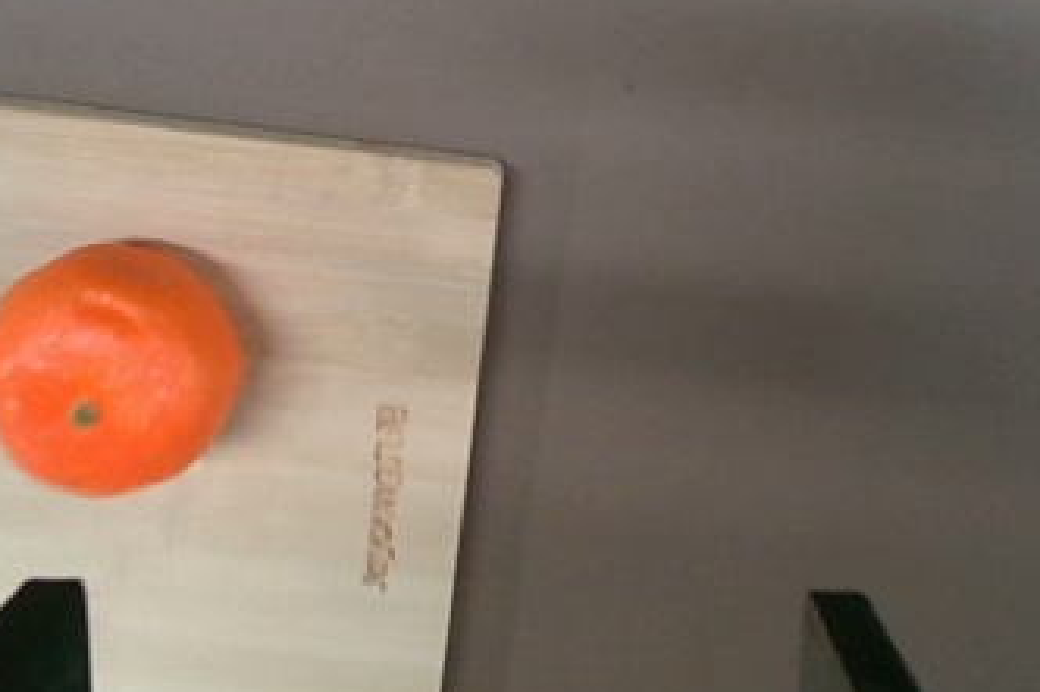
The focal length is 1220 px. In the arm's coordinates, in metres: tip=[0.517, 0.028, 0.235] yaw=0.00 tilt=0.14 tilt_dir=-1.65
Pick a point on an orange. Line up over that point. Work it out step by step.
Orange: pixel (114, 349)
Where the gripper would land: (497, 236)
Offset right in the image ≈ -0.108 m
Offset up in the image ≈ -0.018 m
Image right, in the arm's axes = (cos(yaw), sin(yaw)) = (cos(0.00), sin(0.00)) = (1.000, 0.000)
Image up, in the arm's axes = (-sin(yaw), cos(yaw)) = (0.000, 1.000)
Move = offset right × image right + offset up × image up = -0.108 × (1.000, 0.000) + (-0.018) × (0.000, 1.000) = (-0.108, -0.018) m
New position = tip + move = (0.517, 0.028) + (-0.108, -0.018) = (0.409, 0.010) m
Distance to move = √((-0.108)² + (-0.018)²) = 0.109 m
Lined up before moving (within 0.02 m)? 0.109 ≥ 0.02, so no
